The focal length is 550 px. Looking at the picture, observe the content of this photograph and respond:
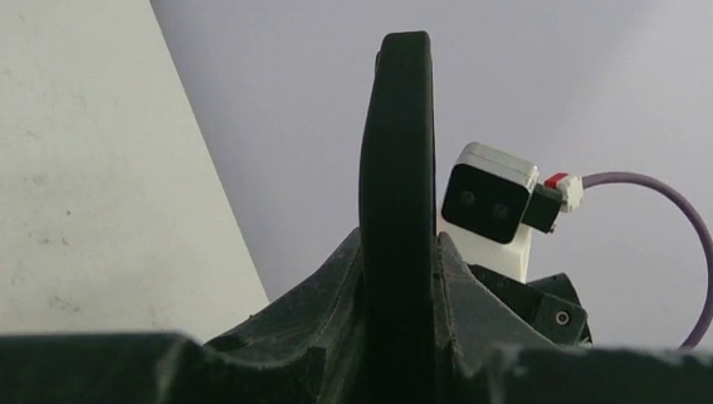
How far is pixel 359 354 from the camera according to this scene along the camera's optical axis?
89 mm

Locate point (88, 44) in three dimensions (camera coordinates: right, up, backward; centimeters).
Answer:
(-29.3, 17.4, -63.0)

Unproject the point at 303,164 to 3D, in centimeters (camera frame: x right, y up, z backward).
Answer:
(-7.7, 5.8, -84.0)

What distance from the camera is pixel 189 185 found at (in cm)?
71.7

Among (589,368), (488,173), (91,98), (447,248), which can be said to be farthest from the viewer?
(91,98)

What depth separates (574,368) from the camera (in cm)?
3.2

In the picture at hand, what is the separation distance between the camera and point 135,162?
2.056 feet

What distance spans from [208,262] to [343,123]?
0.285 metres

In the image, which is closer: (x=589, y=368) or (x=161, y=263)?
(x=589, y=368)

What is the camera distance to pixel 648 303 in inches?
31.08

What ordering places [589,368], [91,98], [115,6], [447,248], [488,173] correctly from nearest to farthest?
[589,368]
[447,248]
[488,173]
[91,98]
[115,6]

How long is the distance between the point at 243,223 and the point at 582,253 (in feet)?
1.705

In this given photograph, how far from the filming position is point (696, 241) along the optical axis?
775 mm

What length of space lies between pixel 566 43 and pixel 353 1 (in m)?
0.326

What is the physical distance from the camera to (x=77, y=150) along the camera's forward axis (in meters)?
0.544

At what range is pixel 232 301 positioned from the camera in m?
0.703

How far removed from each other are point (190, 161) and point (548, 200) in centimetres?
57.6

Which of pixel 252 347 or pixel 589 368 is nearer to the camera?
pixel 589 368

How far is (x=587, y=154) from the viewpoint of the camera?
77.5 centimetres

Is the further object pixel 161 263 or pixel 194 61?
pixel 194 61

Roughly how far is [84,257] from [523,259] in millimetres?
389

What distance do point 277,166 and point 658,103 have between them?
0.582 metres

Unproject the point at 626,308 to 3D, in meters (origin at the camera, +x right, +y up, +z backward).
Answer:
(0.414, -0.165, -0.794)
